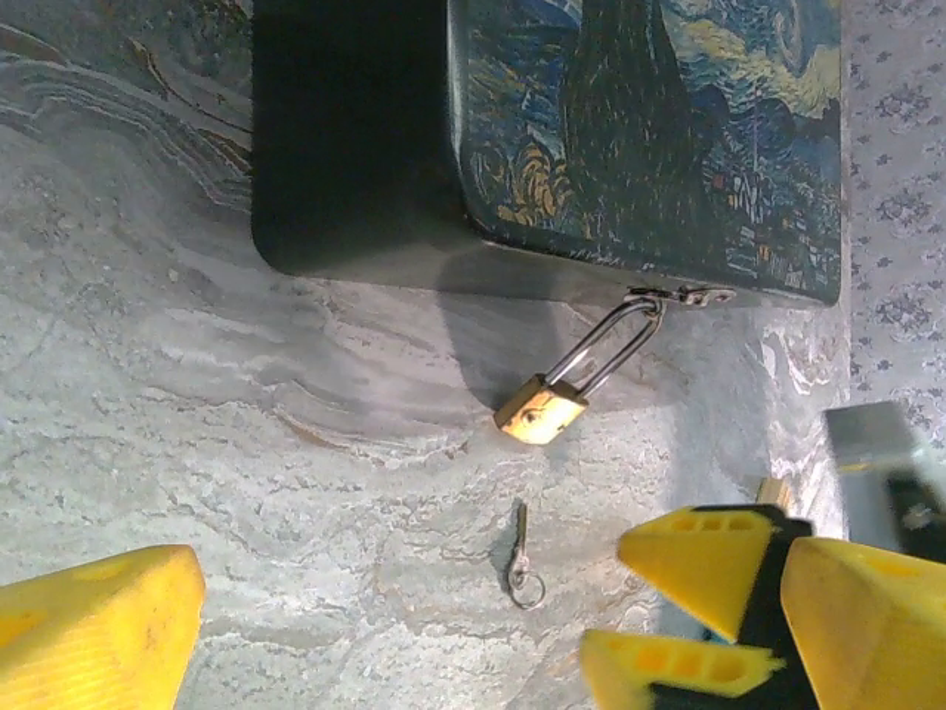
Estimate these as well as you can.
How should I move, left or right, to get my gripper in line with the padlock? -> right
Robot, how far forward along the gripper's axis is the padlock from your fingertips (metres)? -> 0.121 metres
